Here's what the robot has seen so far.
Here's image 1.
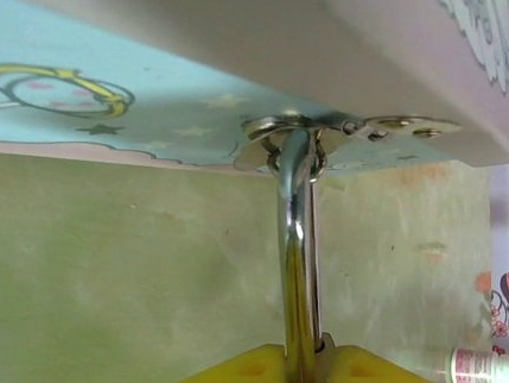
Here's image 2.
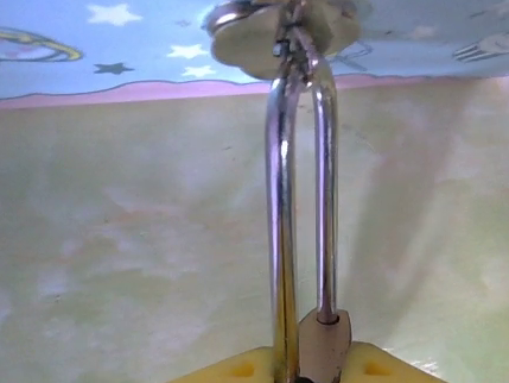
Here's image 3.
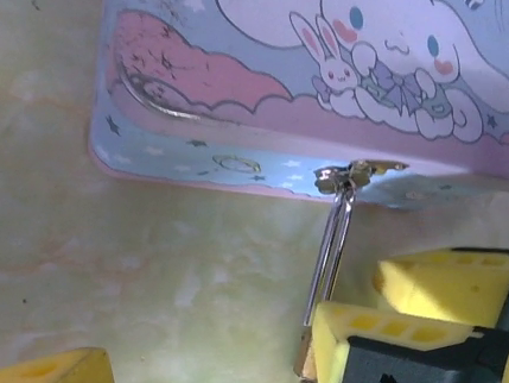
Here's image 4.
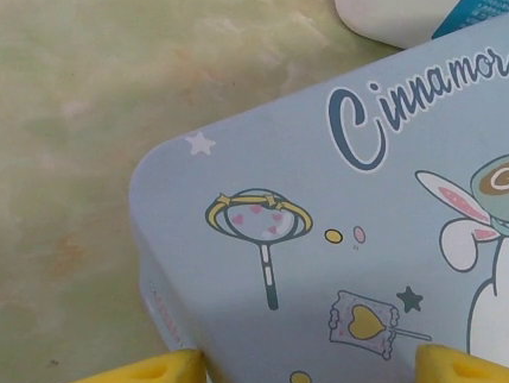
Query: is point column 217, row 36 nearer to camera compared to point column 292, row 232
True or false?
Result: False.
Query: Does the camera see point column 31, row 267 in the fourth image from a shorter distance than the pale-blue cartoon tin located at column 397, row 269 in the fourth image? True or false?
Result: False.
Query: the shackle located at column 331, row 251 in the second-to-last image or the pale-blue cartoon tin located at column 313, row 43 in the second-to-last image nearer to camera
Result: The pale-blue cartoon tin.
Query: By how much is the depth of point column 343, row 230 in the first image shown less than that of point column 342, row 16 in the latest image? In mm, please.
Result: 32mm.
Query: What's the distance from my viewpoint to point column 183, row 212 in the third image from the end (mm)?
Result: 108mm.
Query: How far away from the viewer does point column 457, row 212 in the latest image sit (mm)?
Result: 108mm.
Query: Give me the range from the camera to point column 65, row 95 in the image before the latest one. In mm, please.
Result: 180mm.
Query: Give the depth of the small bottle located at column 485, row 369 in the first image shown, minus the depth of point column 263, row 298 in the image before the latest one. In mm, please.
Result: 139mm.
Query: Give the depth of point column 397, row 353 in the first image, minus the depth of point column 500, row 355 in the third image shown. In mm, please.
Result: 132mm.
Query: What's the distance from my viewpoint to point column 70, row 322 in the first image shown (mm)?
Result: 99mm.
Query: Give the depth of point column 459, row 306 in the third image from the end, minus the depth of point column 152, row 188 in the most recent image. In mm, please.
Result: 23mm.
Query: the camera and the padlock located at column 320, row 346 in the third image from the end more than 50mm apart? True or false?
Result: True.
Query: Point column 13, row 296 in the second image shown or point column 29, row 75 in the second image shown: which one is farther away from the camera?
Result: Point column 13, row 296 in the second image shown.
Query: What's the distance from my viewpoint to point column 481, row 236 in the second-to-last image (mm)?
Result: 262mm.
